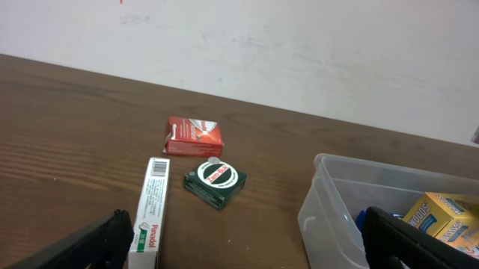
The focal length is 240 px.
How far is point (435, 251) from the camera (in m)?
0.06
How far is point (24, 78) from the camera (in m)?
0.47
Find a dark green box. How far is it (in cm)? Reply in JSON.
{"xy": [215, 181], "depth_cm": 31.9}
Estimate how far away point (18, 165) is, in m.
0.30
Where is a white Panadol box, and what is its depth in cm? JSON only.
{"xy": [150, 212], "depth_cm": 22.6}
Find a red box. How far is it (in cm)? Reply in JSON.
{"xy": [193, 135], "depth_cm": 38.5}
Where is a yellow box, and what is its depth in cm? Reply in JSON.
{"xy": [443, 215], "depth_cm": 28.2}
